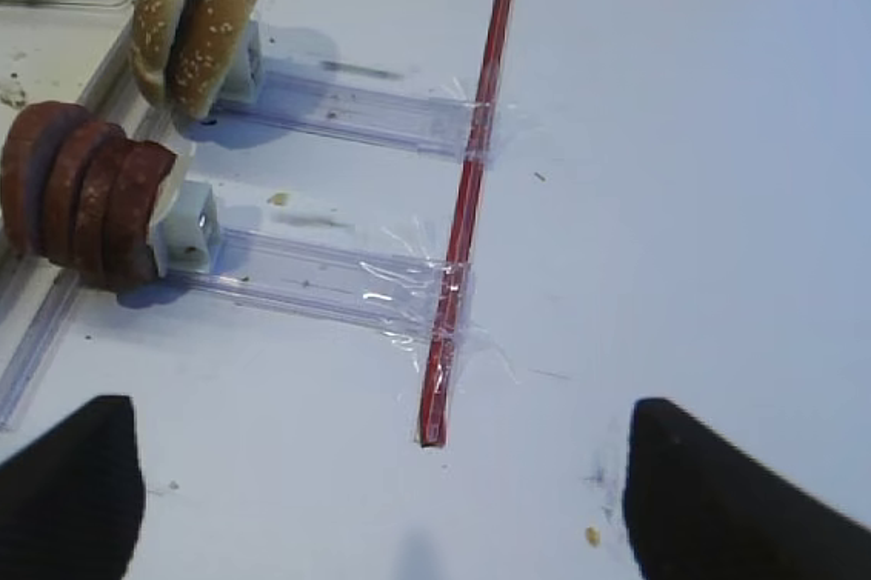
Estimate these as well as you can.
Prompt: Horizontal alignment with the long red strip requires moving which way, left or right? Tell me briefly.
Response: Right, judging by the image.

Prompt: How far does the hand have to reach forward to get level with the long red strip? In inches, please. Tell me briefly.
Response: 6.0 inches.

